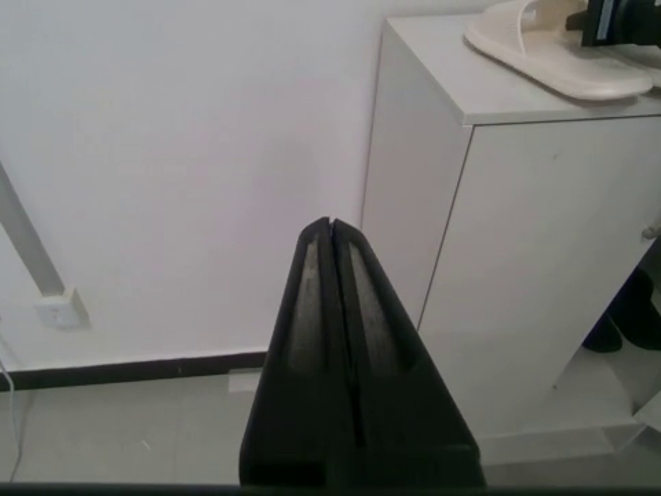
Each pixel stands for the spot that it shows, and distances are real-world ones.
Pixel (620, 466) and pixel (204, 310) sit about 0.803 meters from each other.
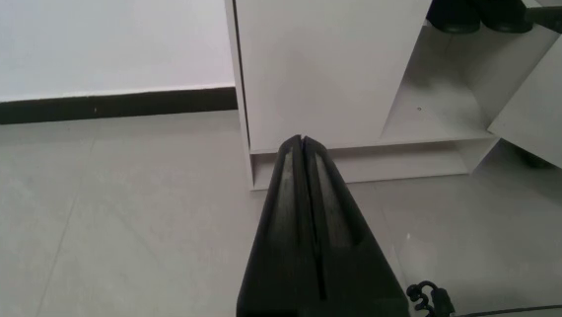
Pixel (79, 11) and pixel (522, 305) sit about 0.875 meters from each other.
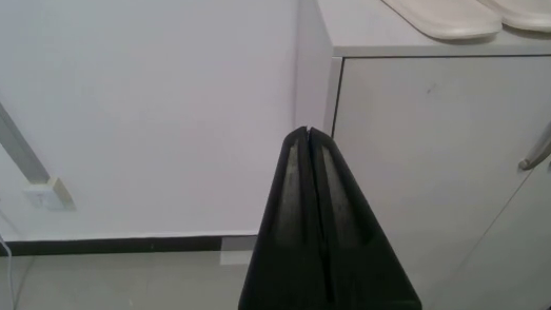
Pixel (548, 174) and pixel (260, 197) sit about 0.492 meters from each other.
